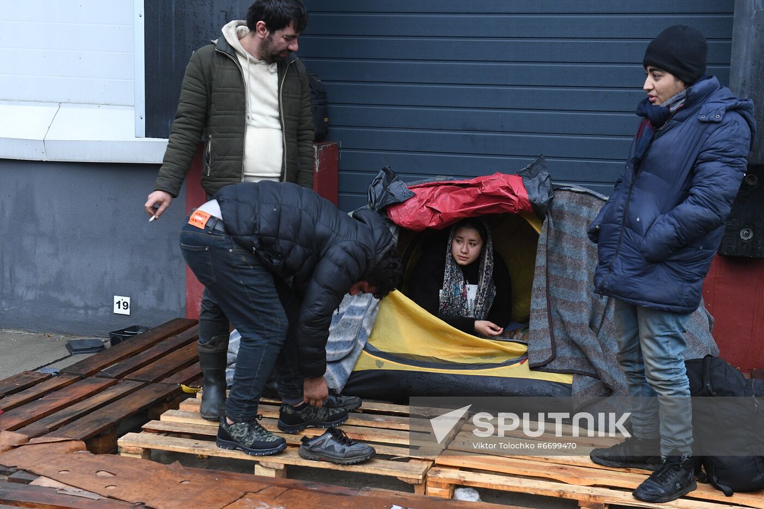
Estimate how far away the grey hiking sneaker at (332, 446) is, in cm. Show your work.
Edge pixels: (301, 440), (375, 451)
Actual size parallel to the image plane ~ 31.6 cm
Size in pixels = sqrt((375 - 301)**2 + (451 - 440)**2) = 75 px
Focal length ~ 860 px
Distance = focal length * actual size / size in pixels = 860 * 31.6 / 75 = 362.3 cm
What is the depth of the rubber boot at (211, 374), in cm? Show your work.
Edge pixels: (213, 339), (210, 421)
Actual size parallel to the image plane ~ 38.5 cm
Size in pixels = sqrt((213 - 210)**2 + (421 - 339)**2) = 82 px
Distance = focal length * actual size / size in pixels = 860 * 38.5 / 82 = 403.8 cm
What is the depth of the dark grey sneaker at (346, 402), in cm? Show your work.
Edge pixels: (328, 398), (361, 405)
Actual size parallel to the image plane ~ 16.5 cm
Size in pixels = sqrt((361 - 328)**2 + (405 - 398)**2) = 34 px
Distance = focal length * actual size / size in pixels = 860 * 16.5 / 34 = 417.4 cm
